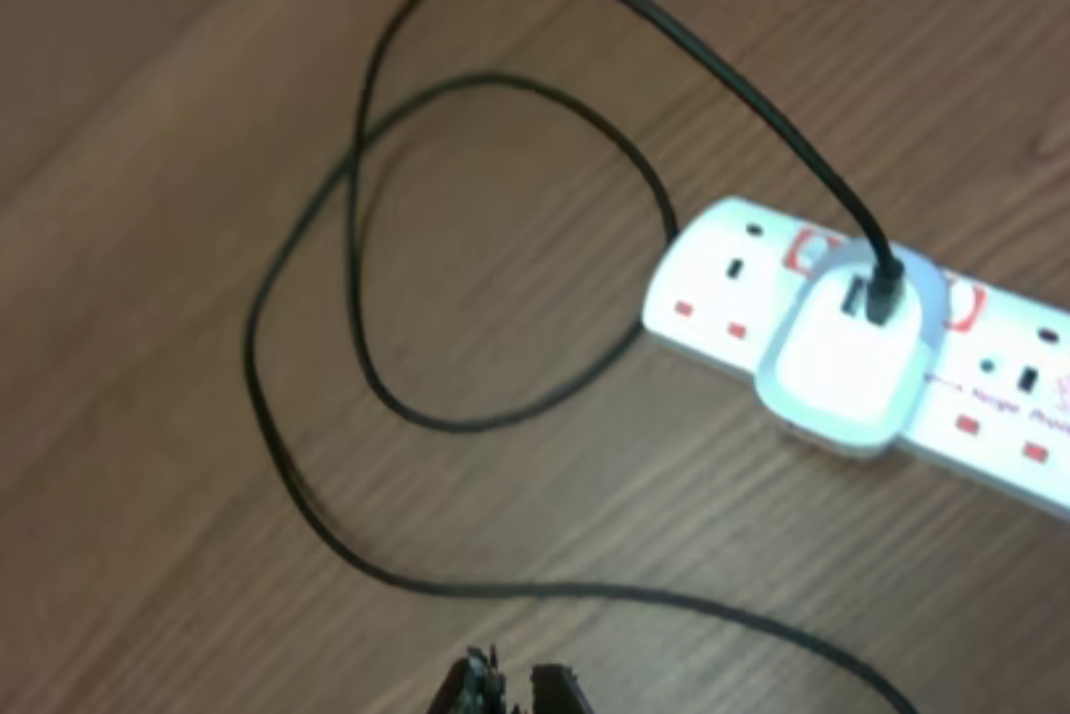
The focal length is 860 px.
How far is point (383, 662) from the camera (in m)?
0.365
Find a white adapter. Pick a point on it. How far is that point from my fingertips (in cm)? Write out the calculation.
Where the fingertips would meet: at (525, 705), depth ≈ 9.5 cm
White adapter: at (842, 367), depth ≈ 28.2 cm
Ahead = object depth − fingertip depth = 28.2 − 9.5 = 18.7 cm
Right of the fingertips ≈ 10.4 cm
Down from the fingertips ≈ -4.3 cm
Distance = √(ahead² + right² + down²) = √(18.7² + 10.4² + (-4.3)²) = 21.8 cm
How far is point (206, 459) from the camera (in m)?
0.418
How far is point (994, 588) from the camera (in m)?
0.303
